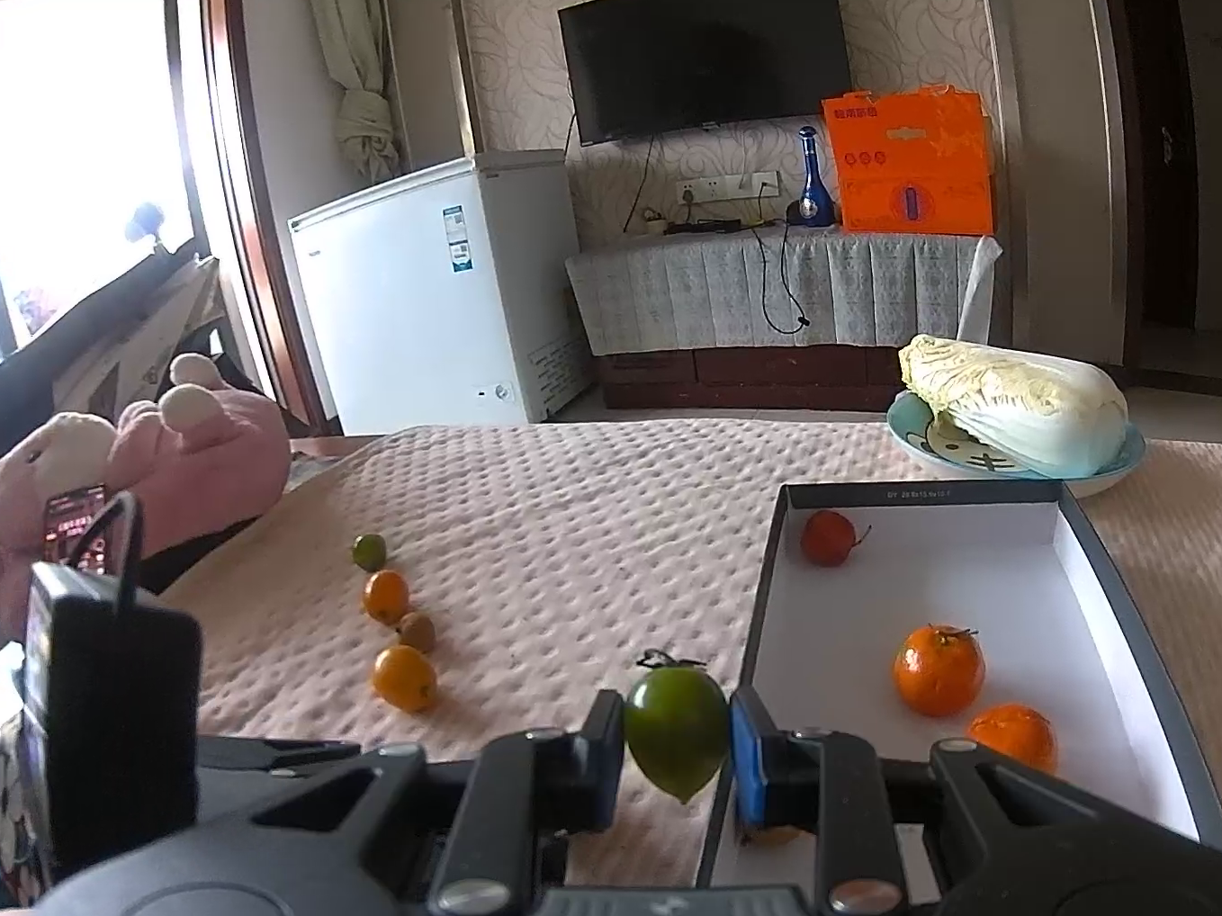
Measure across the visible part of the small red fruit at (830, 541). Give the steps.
Actual size ≈ 3.1 cm
Opposite edges: (819, 565), (843, 515)
Apparent size = √((843 − 819)² + (565 − 515)²) = 55 px
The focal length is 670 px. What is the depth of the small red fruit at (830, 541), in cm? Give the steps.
Depth = focal length × actual size ÷ apparent size = 670 × 3.1 ÷ 55 = 37.8 cm
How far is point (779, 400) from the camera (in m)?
1.861
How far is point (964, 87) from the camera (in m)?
1.534
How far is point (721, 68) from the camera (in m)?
1.688
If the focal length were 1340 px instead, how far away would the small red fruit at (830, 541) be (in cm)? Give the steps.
Depth = focal length × actual size ÷ apparent size = 1340 × 3.1 ÷ 55 = 75.5 cm
